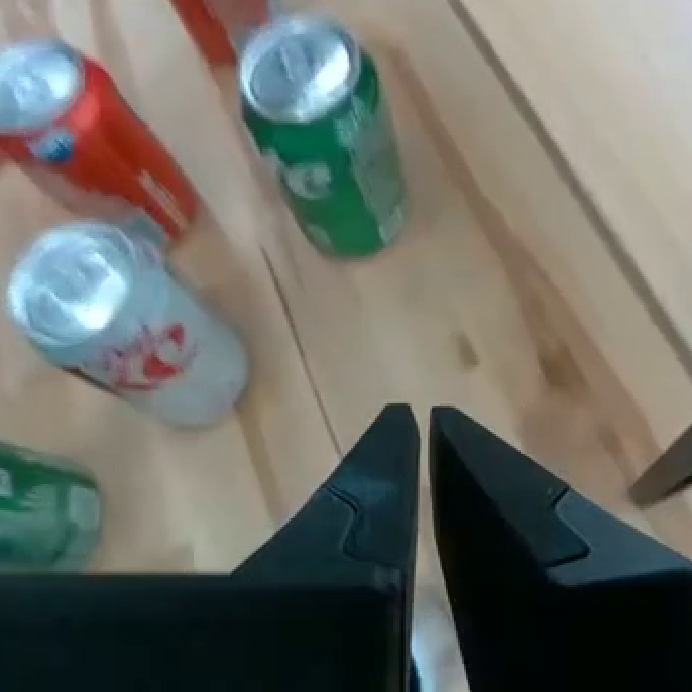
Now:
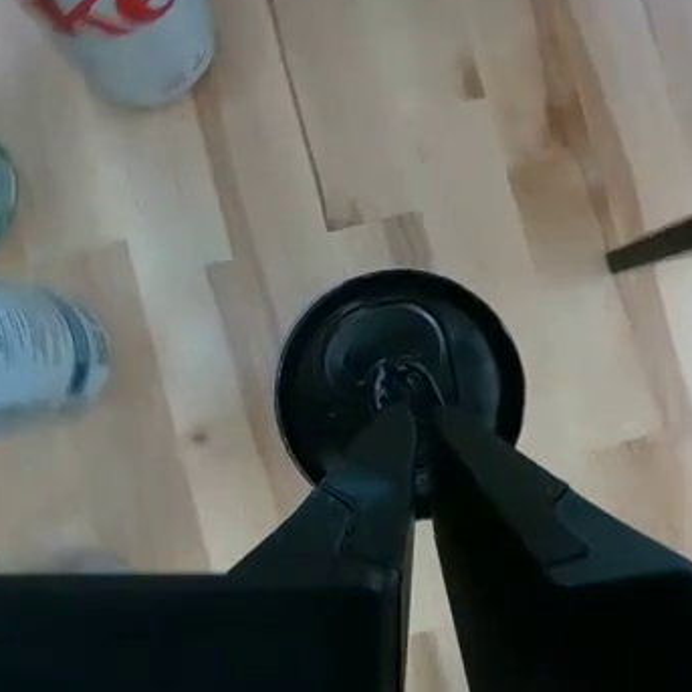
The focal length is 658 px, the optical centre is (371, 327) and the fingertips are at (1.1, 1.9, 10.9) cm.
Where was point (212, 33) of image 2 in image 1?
[245, 360]
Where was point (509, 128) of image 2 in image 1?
[507, 385]
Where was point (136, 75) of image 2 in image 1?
[181, 408]
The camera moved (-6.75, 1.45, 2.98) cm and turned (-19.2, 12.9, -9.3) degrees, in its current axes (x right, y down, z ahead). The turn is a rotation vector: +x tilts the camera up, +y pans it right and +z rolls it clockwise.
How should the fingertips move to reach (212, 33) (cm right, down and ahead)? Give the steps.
Same point in image 1: (245, 360)
Lens distortion: small
Corrected for the turn = (245, 360) rotated by (19.2, -12.9, 9.3) degrees = (86, 91)
Shift in x = 86 - 212 = -126 px
Pixels from centre = 86 - 371 = -285 px
Depth = (focal length * move right - pixels from centre * move ahead) / shift = (658 * (-6.75) - (-285) * 2.98) / (-126) = (-4441.5 - (-849.3)) / (-126) = -3592.2 / (-126) = 28.5 cm
Right of the camera = (x - centre x) * depth / focal length = (212 - 371) * 28.5 / 658 = -6.9 cm
Down from the camera = (y - centre y) * depth / focal length = (33 - 327) * 28.5 / 658 = -12.7 cm
Offset = (right, down, depth) - fingertips = (-6.9, -12.7, 28.5) - (1.1, 1.9, 10.9) = (-8.0, -14.6, 17.6) cm
Would closing now pinch that exact spot? no
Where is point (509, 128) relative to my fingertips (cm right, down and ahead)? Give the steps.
Same point in image 1: (507, 385)
Lens distortion: small
Corrected for the turn = (507, 385) rotated by (19.2, -12.9, 9.3) degrees = (365, 172)
Shift in x = 365 - 509 = -144 px
Pixels from centre = 365 - 371 = -6 px
Depth = (focal length * move right - pixels from centre * move ahead) / shift = (658 * (-6.75) - (-6) * 2.98) / (-144) = (-4441.5 - (-17.88)) / (-144) = -4423.62 / (-144) = 30.7 cm
Right of the camera = (x - centre x) * depth / focal length = (509 - 371) * 30.7 / 658 = 6.4 cm
Down from the camera = (y - centre y) * depth / focal length = (128 - 327) * 30.7 / 658 = -9.3 cm
Offset = (right, down, depth) - fingertips = (6.4, -9.3, 30.7) - (1.1, 1.9, 10.9) = (5.3, -11.2, 19.8) cm
Would closing now pinch that exact spot? no
